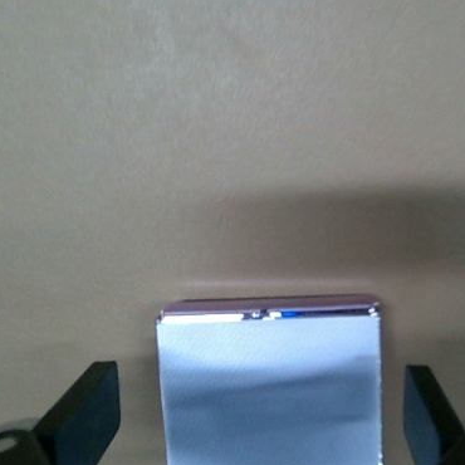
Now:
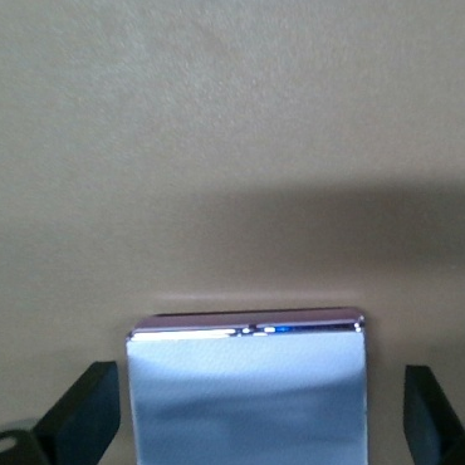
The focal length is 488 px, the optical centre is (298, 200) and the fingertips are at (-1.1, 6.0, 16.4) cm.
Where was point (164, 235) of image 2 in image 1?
[190, 225]
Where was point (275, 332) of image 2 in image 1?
[295, 316]
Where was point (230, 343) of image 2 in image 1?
[253, 326]
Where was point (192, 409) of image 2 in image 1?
[217, 388]
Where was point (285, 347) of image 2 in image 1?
[305, 330]
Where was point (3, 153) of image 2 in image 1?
[40, 148]
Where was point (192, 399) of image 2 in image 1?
[217, 378]
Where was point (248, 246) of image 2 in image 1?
[269, 236]
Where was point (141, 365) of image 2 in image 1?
[170, 346]
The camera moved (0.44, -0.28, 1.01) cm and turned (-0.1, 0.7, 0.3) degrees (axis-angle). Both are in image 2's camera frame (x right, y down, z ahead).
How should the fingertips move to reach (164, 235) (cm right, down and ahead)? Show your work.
Match in image 1: (190, 225)
Lens distortion: small
Without the rotation = (190, 225) rotated by (0.1, -0.7, -0.3) degrees = (184, 225)
Disparity in x = 184 - 164 = 20 px
Pixels from centre = 184 - 298 = -114 px
Depth = (focal length * move right - pixels from centre * move ahead) / disparity = (488 * 0.44 - (-114) * 1.01) / 20 = (214.72 - (-115.14)) / 20 = 329.86 / 20 = 16.5 cm
Right of the camera = (x - centre x) * depth / focal length = (164 - 298) * 16.5 / 488 = -4.5 cm
Down from the camera = (y - centre y) * depth / focal length = (235 - 200) * 16.5 / 488 = 1.2 cm
Offset = (right, down, depth) - fingertips = (-4.5, 1.2, 16.5) - (-1.1, 6.0, 16.4) = (-3.4, -4.8, 0.1) cm
Between the fingers? no
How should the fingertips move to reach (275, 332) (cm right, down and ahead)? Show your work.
Match in image 1: (295, 316)
Lens distortion: small
Without the rotation = (295, 316) rotated by (0.1, -0.7, -0.3) degrees = (290, 315)
Disparity in y = 315 - 332 = -17 px
Pixels from centre = 315 - 200 = 115 px
Depth = (focal length * move down - pixels from centre * move ahead) / disparity = (488 * (-0.28) - 115 * 1.01) / (-17) = (-136.64 - 116.15) / (-17) = -252.79 / (-17) = 14.9 cm
Right of the camera = (x - centre x) * depth / focal length = (275 - 298) * 14.9 / 488 = -0.7 cm
Down from the camera = (y - centre y) * depth / focal length = (332 - 200) * 14.9 / 488 = 4.0 cm
Offset = (right, down, depth) - fingertips = (-0.7, 4.0, 14.9) - (-1.1, 6.0, 16.4) = (0.4, -2.0, -1.5) cm
Between the fingers? no
